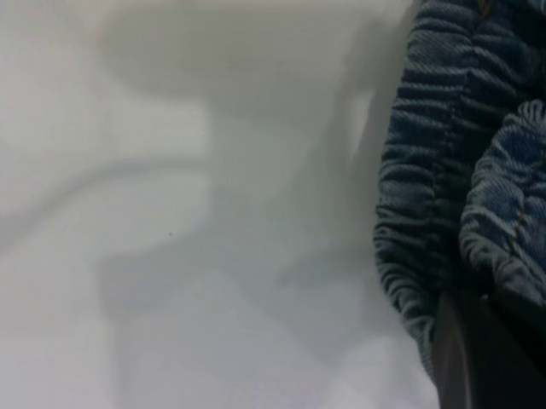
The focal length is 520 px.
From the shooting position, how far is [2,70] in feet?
0.820

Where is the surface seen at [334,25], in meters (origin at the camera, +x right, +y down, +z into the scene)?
(0.028, -0.094, 0.266)

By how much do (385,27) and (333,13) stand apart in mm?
28

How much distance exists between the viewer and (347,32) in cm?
26.6

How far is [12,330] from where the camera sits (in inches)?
10.14

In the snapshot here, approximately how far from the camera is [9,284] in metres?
0.256

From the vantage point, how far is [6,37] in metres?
0.249

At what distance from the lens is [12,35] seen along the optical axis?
0.819 ft

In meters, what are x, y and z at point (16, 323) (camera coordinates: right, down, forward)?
(-0.128, 0.055, 0.258)

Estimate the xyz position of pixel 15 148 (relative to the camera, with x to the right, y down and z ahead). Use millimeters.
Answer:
(-126, -30, 252)

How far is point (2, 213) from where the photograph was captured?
0.254 meters

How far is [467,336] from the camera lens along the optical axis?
10.5cm

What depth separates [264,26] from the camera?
0.263 m
